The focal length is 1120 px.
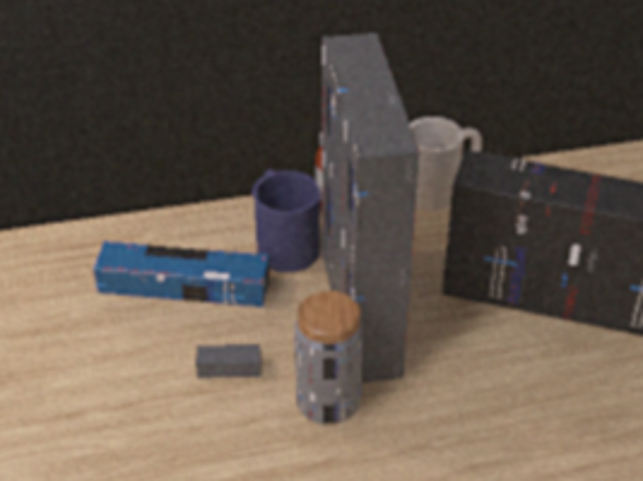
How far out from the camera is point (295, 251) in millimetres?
1233

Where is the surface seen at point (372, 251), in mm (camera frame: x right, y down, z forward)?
(46, 10, 1012)

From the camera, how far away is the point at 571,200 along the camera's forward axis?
1.105m

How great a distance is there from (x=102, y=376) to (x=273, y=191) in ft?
0.929

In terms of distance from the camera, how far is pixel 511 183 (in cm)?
112.5

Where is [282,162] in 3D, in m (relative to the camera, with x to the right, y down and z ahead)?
(-0.059, -0.120, 1.759)

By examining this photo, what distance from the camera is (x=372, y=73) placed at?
40.90 inches

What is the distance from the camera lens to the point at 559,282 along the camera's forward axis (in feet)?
3.814

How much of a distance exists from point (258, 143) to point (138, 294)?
555mm

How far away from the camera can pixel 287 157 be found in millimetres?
1755

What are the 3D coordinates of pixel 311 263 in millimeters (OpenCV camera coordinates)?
(-10, 26, 1259)

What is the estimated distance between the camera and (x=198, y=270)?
1201mm

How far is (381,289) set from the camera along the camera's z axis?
1.045 m

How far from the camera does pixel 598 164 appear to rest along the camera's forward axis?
1406mm
